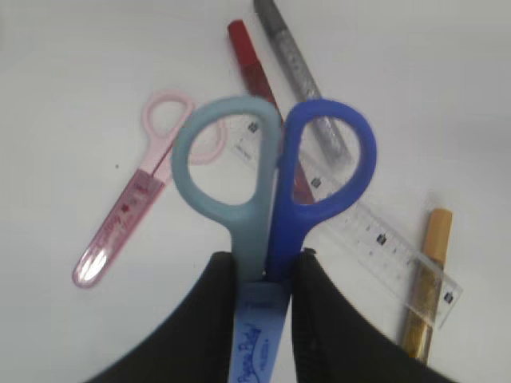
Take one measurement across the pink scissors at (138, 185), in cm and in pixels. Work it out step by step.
Actual span ~ 12.0 cm
Endpoints: (98, 281), (179, 92)
Span in pixels = sqrt((179 - 98)**2 + (281 - 92)**2) = 206 px
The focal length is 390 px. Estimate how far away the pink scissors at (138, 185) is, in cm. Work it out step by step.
Distance = focal length * actual span / span in pixels = 390 * 12.0 / 206 = 22.7 cm
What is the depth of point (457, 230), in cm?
25.1
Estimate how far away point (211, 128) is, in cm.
24.4
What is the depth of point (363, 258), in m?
0.24
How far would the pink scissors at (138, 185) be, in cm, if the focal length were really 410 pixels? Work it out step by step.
Distance = focal length * actual span / span in pixels = 410 * 12.0 / 206 = 23.9 cm
